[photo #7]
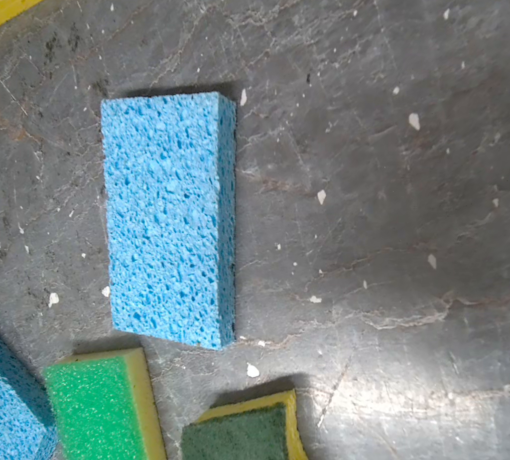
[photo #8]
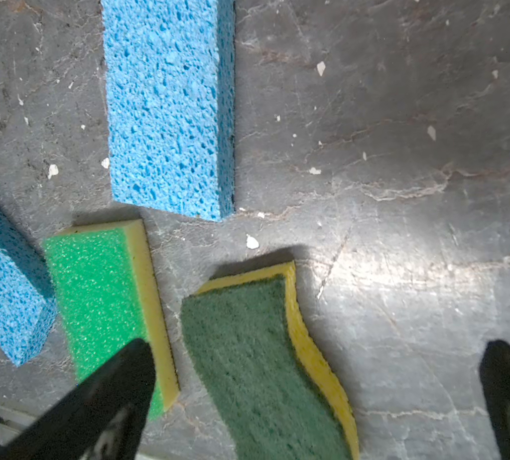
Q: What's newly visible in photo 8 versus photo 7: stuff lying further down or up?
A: down
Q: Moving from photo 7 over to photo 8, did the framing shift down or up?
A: down
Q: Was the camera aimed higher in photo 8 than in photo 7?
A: no
